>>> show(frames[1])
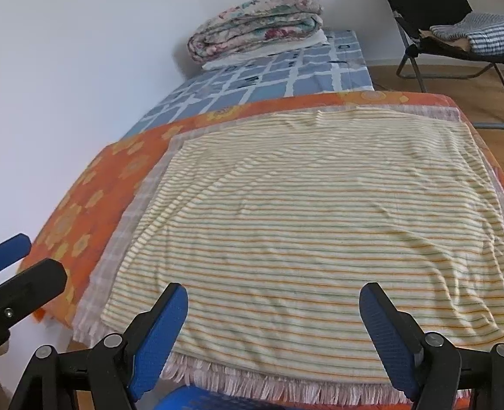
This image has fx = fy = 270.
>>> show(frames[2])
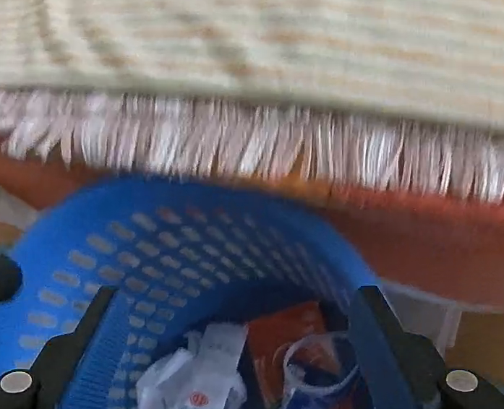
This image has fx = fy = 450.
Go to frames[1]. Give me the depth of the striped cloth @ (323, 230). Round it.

12 inches or so.

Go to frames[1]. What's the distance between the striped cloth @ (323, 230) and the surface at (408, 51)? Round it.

Approximately 41 inches.

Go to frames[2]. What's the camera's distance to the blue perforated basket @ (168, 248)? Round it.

It's roughly 12 inches from the lens.

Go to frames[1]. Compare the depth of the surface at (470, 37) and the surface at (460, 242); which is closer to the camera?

Going with the surface at (460, 242).

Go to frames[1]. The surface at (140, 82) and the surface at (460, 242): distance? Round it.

About 53 inches, straight-line.

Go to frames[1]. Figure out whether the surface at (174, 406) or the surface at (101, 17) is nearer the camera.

The surface at (174, 406) is in front.

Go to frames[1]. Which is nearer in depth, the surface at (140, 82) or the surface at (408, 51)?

It looks like the surface at (408, 51) is nearer.

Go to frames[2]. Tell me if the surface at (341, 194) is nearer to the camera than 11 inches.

Yes

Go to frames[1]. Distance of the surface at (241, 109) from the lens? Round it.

Estimated at 26 inches.

